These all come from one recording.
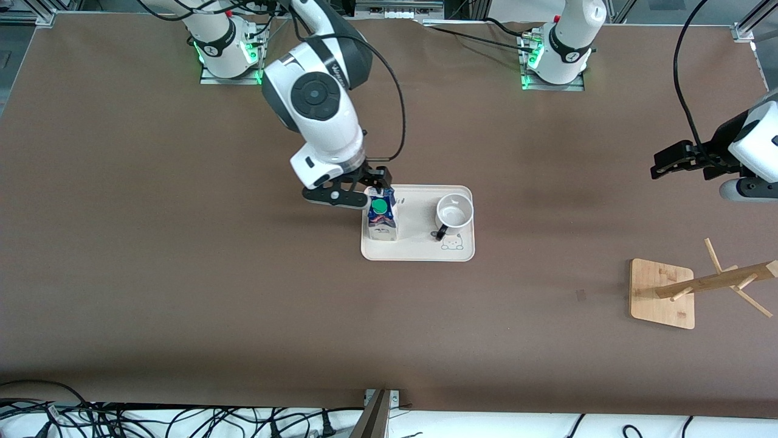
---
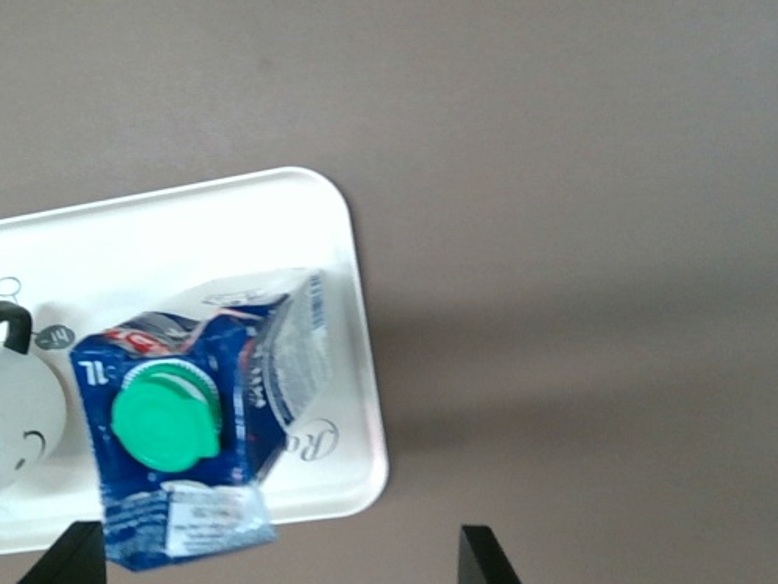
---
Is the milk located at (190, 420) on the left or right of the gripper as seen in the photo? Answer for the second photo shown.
left

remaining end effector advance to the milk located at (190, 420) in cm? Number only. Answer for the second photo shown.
0.9

